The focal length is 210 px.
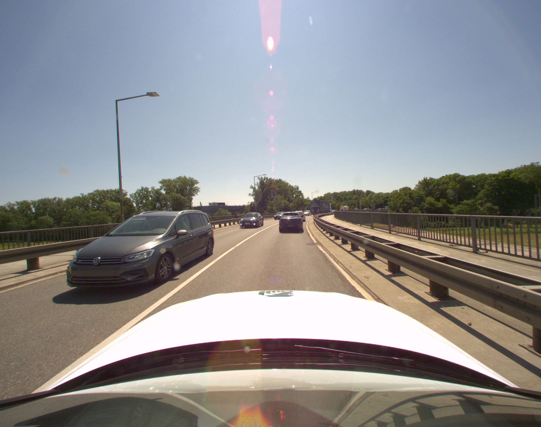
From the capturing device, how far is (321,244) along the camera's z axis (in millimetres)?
9172

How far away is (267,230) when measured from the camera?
16.3 metres

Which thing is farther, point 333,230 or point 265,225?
point 265,225

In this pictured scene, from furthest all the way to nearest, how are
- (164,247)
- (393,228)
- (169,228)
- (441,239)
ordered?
(393,228)
(441,239)
(169,228)
(164,247)

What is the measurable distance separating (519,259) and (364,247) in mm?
3232

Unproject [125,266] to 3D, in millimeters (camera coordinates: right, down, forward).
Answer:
(-3070, 1099, 4507)

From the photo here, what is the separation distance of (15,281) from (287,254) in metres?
6.95

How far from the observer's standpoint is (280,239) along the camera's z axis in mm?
11273

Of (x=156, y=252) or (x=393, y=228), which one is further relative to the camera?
(x=393, y=228)

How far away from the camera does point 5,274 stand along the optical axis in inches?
220

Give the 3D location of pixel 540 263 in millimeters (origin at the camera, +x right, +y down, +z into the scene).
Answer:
(5572, 1029, 4326)

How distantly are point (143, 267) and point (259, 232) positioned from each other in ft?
33.9

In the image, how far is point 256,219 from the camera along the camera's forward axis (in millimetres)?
20031

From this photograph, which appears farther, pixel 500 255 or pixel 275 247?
pixel 275 247

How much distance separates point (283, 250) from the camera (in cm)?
815

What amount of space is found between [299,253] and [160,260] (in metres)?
4.47

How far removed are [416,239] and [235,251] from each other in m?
6.97

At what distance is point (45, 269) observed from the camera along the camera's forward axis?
19.5 ft

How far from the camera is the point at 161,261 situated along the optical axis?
4.76 meters

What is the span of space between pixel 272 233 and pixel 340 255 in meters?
8.19

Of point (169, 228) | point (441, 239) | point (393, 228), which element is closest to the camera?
point (169, 228)

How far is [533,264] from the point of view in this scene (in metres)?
4.34

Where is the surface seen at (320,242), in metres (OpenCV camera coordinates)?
(2.23, 1.28, 9.36)
